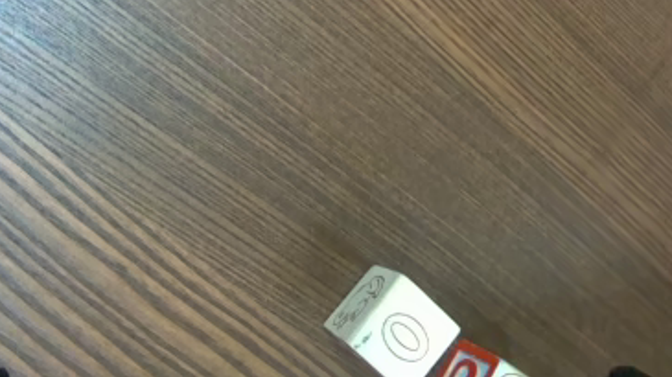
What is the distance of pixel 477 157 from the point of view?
0.243 m

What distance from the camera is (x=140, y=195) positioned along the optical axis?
0.205 metres

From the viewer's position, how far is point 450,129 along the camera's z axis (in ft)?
0.787

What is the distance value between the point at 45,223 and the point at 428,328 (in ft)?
0.437

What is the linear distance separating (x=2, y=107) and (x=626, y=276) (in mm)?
256

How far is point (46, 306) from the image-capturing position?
0.642 ft

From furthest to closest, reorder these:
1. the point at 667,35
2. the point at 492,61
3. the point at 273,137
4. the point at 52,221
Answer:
the point at 667,35
the point at 492,61
the point at 273,137
the point at 52,221

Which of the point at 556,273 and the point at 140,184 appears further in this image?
the point at 556,273

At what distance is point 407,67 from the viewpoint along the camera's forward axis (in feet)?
0.772

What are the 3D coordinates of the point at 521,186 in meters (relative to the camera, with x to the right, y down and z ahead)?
(0.076, -0.001, 0.249)

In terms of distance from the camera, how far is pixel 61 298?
19.7 centimetres

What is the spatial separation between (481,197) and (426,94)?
4.7cm

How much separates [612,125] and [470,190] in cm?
7.5

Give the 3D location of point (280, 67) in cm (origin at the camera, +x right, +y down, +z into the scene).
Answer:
(-2.1, -4.5, 22.0)

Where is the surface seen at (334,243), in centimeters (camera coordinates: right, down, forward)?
(-0.1, 2.1, 22.5)

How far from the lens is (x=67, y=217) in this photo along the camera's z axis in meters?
0.198

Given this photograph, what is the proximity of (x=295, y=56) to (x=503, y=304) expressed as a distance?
12.9 cm

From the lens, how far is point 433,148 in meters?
0.238

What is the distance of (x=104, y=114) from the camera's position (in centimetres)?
20.2

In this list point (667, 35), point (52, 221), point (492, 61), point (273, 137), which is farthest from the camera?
point (667, 35)

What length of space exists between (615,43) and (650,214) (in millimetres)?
77

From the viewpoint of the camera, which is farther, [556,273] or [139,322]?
[556,273]

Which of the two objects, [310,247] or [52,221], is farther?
[310,247]
